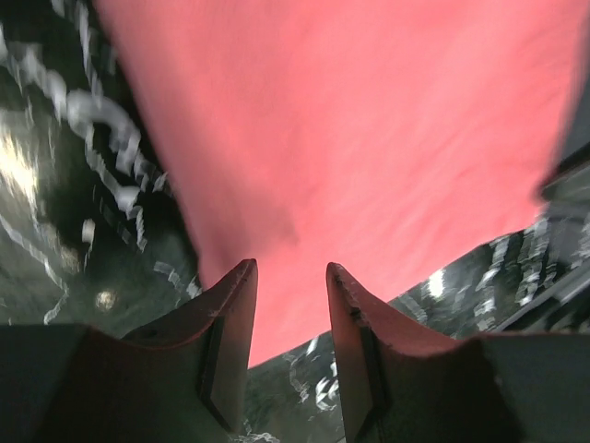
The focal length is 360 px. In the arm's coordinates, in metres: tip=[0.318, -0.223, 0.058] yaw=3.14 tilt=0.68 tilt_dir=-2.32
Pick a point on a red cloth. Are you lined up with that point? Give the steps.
Red cloth: at (373, 136)
Where the gripper would land if it went straight down: (261, 243)
Offset right in the picture: about 0.058 m
Offset up in the picture: about 0.049 m
Picture right, in the arm's axes = (cos(yaw), sin(yaw)) = (cos(3.14), sin(3.14)) = (-1.000, 0.002)
Picture up, in the arm's axes = (-sin(yaw), cos(yaw)) = (-0.002, -1.000)
Move = offset right * picture right + offset up * picture up = 0.058 * (-1.000, 0.002) + 0.049 * (-0.002, -1.000) = (-0.058, -0.049) m
Target = tip + move = (0.318, -0.223) + (-0.058, -0.049) = (0.260, -0.272) m
Length of the move = sqrt((-0.058)^2 + (-0.049)^2) = 0.076 m
Lined up (within 0.02 m)? 0.076 >= 0.02, so no
